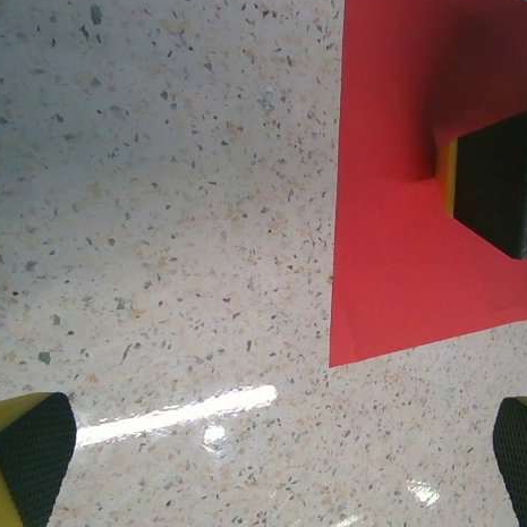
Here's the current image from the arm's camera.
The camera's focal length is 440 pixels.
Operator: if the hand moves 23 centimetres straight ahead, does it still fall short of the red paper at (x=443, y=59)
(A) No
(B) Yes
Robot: A
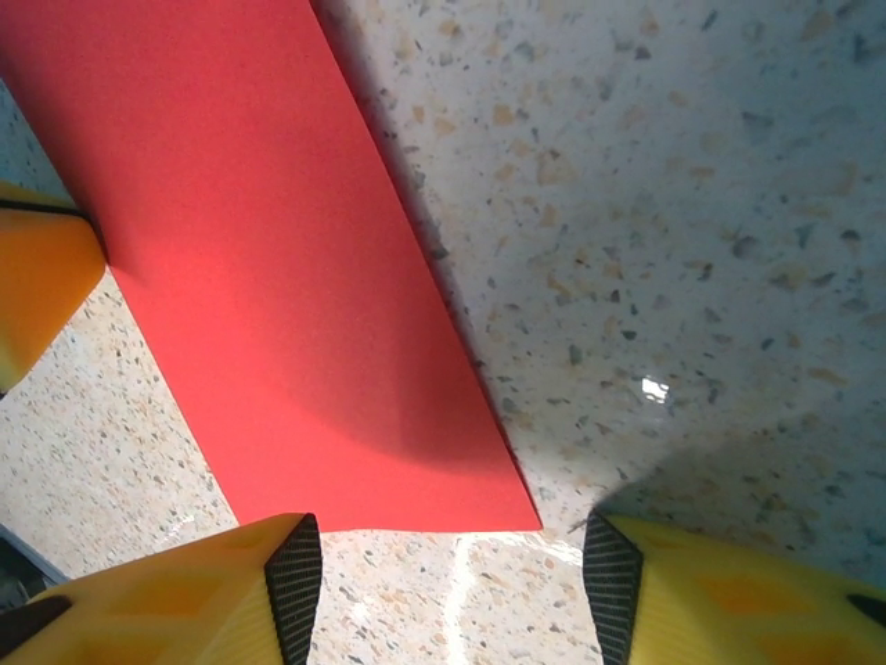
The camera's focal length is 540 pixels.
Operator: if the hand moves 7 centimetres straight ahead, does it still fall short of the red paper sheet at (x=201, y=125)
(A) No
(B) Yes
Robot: A
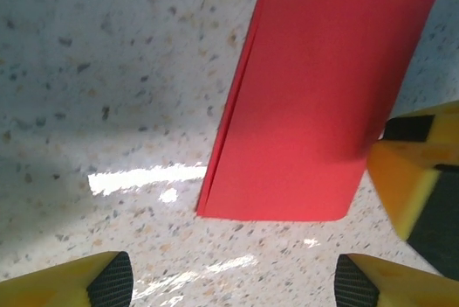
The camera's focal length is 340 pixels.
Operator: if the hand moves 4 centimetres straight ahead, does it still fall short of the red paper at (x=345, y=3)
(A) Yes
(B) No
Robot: A
